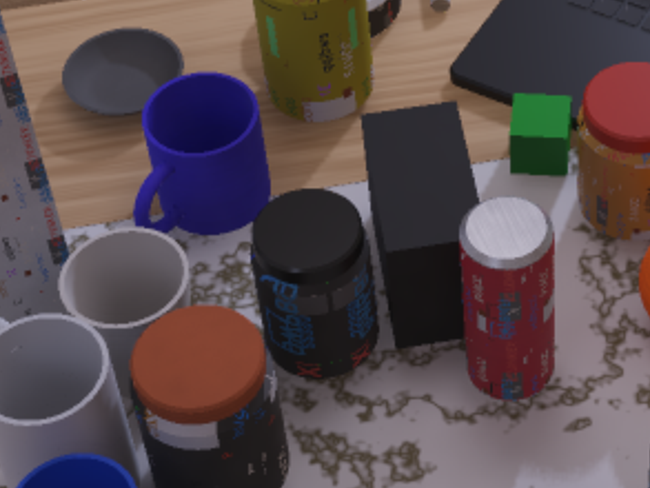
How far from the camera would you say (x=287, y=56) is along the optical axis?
1325 mm

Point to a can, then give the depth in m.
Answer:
[509, 298], 1.135 m

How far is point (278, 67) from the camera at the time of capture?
4.395 feet

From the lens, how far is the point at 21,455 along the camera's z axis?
1125 millimetres

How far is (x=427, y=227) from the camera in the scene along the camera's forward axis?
1.186m

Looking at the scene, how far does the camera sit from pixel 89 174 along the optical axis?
1.363m

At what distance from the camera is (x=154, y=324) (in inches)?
44.66
